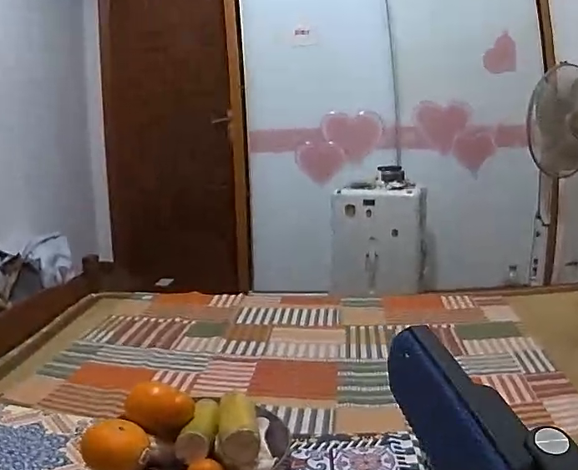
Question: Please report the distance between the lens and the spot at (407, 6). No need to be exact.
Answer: I'd estimate 2.2 m.

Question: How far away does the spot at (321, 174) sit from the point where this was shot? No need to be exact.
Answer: Somewhere near 2.4 m.

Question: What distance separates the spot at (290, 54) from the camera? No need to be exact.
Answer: Maybe 2.3 m.

